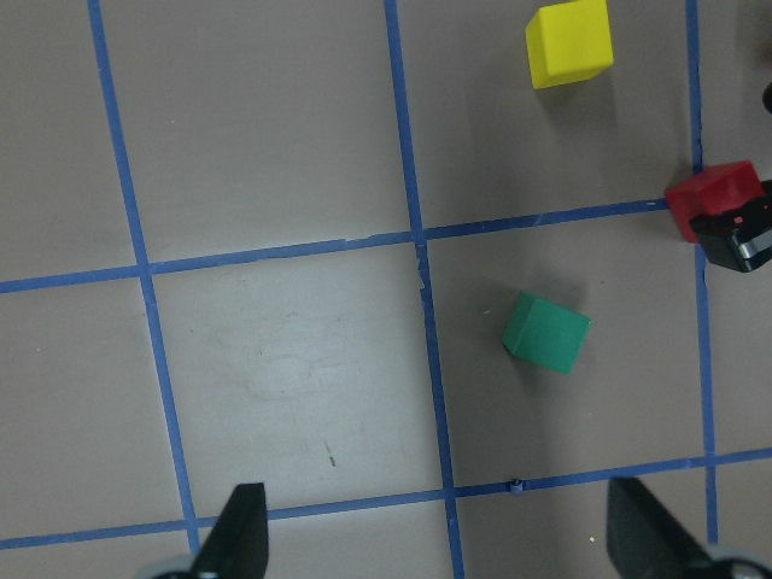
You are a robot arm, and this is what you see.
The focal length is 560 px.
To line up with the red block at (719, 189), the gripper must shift right.
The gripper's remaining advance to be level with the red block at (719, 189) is 28.1 centimeters.
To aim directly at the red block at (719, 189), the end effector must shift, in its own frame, up.
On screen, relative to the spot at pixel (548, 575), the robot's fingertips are higher.
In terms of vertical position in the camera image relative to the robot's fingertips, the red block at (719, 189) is further up.
